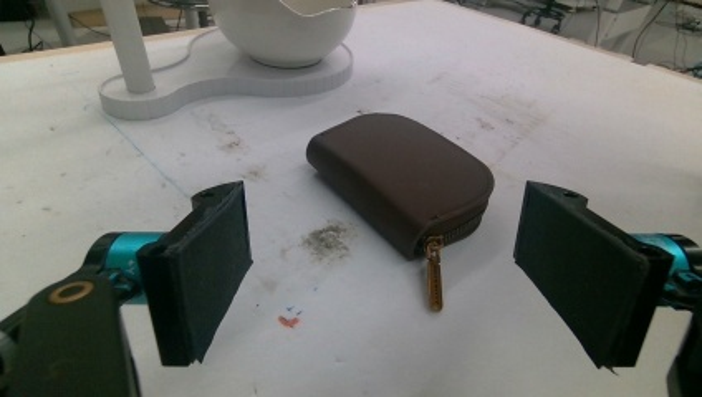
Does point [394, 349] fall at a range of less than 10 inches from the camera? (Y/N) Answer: Y
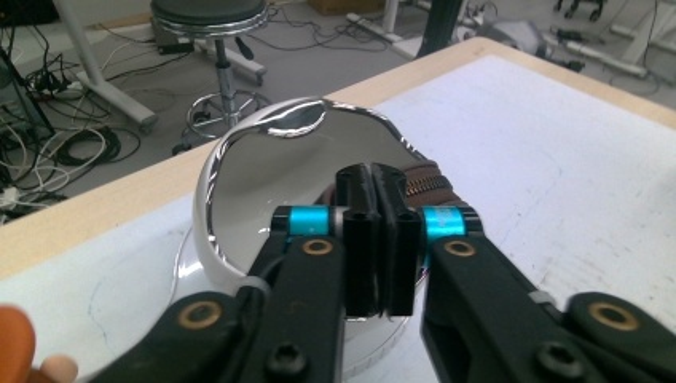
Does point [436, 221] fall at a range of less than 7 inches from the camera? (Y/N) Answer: Y
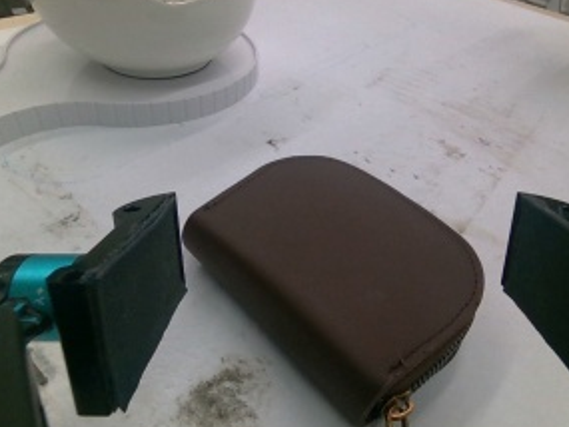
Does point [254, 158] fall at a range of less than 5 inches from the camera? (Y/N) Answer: N
